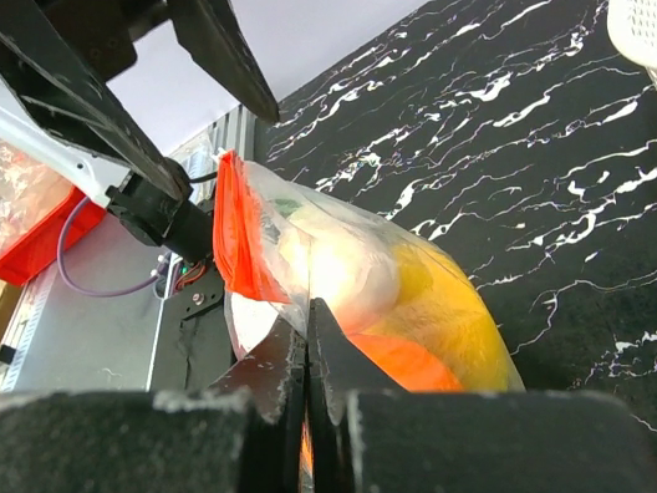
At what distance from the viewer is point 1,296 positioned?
51.03 inches

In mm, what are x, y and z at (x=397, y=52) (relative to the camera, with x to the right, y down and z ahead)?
(89, -250, 627)

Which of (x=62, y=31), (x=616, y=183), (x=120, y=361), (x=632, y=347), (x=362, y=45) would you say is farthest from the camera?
(x=362, y=45)

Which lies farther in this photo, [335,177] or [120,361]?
[120,361]

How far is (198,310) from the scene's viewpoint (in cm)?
55.8

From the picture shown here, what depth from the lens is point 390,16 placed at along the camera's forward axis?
68.9cm

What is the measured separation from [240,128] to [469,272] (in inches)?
19.59

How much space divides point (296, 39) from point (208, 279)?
40.2 cm

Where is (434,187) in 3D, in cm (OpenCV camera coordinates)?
(10.0, -5.6, 46.1)

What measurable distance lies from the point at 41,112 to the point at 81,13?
1.85 inches

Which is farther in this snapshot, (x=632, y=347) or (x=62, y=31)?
(x=632, y=347)

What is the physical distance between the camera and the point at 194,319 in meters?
0.559

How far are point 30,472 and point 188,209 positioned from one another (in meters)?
0.561

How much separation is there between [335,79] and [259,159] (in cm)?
15.6

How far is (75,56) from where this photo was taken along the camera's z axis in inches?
7.04

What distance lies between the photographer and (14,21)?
16.5 centimetres

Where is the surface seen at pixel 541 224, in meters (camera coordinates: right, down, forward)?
(0.163, -0.017, 0.376)

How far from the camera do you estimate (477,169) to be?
0.443m

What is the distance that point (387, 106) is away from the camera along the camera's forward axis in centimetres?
57.6

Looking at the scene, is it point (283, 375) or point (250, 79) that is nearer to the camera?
point (283, 375)

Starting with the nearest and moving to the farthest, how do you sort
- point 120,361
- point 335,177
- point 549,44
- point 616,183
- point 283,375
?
point 283,375, point 616,183, point 549,44, point 335,177, point 120,361

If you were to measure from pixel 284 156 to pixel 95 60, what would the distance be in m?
0.428

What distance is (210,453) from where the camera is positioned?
32mm
